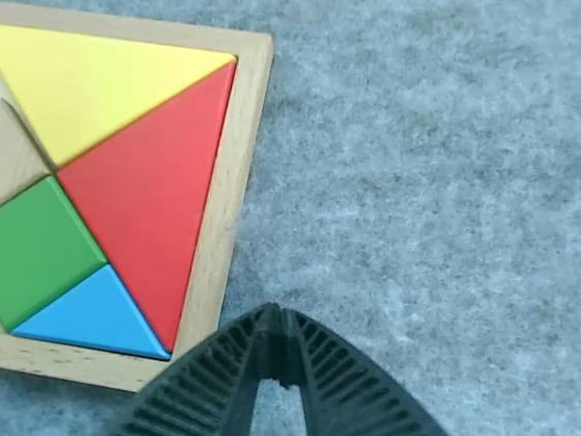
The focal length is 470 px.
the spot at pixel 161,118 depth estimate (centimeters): 15.3
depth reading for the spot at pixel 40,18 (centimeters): 16.7
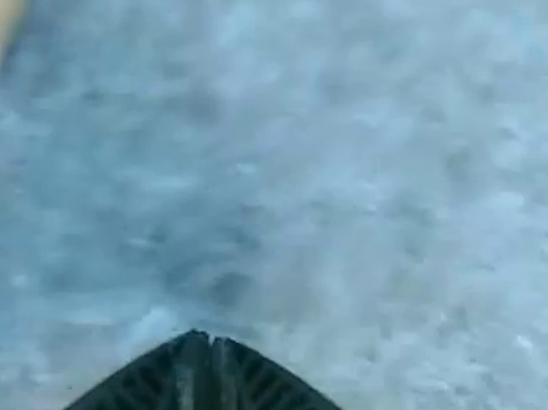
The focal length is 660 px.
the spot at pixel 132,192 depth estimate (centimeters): 12.1
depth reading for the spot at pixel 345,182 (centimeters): 12.4
